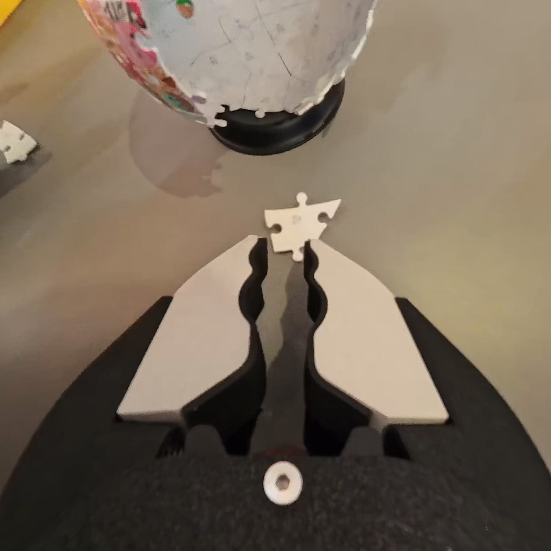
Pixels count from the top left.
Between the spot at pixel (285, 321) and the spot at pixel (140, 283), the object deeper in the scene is the spot at pixel (140, 283).
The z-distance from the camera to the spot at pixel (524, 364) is 13 centimeters.
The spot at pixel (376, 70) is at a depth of 18 centimeters.
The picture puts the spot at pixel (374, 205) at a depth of 16 centimeters.
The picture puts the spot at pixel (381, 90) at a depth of 18 centimeters.
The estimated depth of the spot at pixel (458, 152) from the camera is 16 centimeters.
